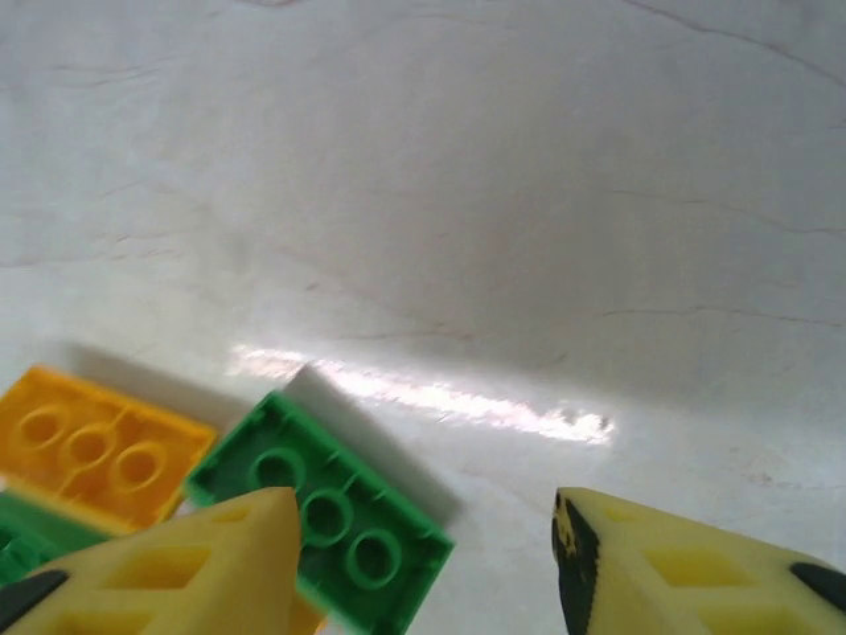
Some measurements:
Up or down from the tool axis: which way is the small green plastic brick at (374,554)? It's down in the gripper's frame.
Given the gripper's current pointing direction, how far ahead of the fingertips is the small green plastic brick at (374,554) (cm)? The small green plastic brick at (374,554): 2.7 cm.
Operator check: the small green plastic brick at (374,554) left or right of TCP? Confirmed: left.
